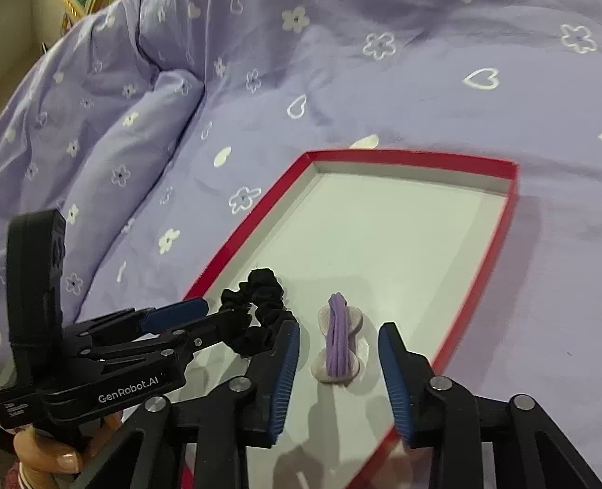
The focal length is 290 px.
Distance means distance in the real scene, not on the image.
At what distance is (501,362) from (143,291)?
1.305 ft

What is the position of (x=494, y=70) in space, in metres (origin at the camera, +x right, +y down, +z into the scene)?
(0.179, -0.173, 0.193)

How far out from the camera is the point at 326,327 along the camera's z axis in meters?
0.175

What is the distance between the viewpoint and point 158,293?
12.72 inches

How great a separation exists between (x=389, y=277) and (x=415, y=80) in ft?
0.715

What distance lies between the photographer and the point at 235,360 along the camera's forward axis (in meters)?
0.205

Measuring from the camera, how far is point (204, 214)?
14.23 inches

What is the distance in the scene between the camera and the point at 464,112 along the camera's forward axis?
20.2 cm

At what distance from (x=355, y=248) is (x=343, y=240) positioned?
15 mm

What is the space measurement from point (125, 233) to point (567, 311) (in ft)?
2.181

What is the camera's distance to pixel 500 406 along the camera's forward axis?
2.45 inches

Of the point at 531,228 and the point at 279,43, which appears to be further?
the point at 279,43

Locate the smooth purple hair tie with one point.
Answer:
[338, 339]

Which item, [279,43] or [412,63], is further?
[279,43]

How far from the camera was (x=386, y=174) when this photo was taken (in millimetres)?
231

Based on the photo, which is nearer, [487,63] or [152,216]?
[487,63]

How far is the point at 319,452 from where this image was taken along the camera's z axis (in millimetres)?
128

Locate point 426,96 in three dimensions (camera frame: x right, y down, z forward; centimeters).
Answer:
(11.8, -14.6, 23.6)
